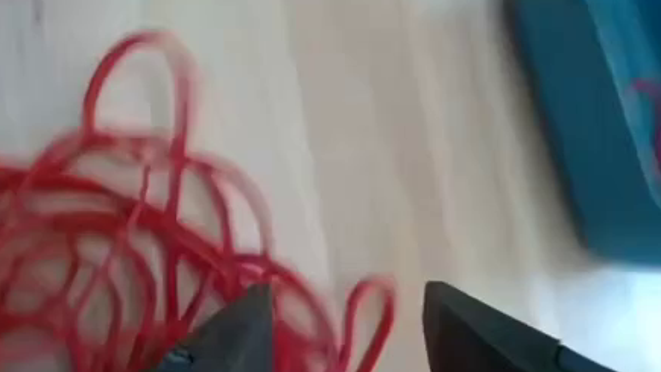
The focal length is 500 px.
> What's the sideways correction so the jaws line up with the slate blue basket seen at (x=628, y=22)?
0.148 metres right
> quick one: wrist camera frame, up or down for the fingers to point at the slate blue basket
up
